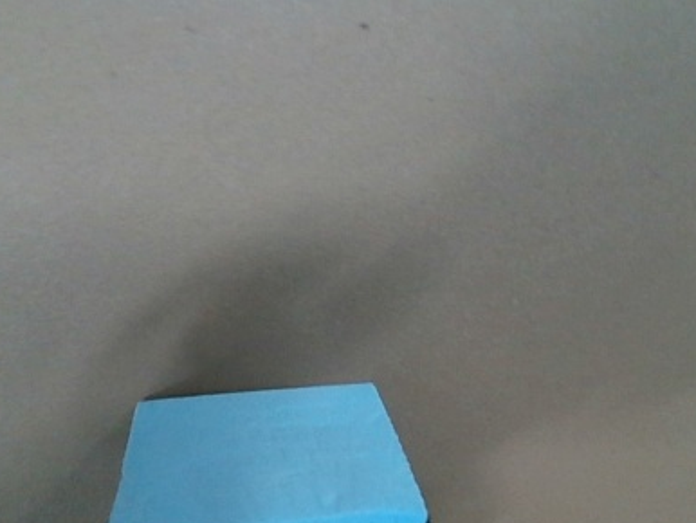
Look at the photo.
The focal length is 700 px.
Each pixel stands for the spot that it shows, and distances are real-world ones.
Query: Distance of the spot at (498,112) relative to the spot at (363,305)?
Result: 5.7 cm
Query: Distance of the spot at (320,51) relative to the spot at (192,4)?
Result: 3.0 cm
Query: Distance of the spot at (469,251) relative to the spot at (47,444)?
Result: 12.0 cm
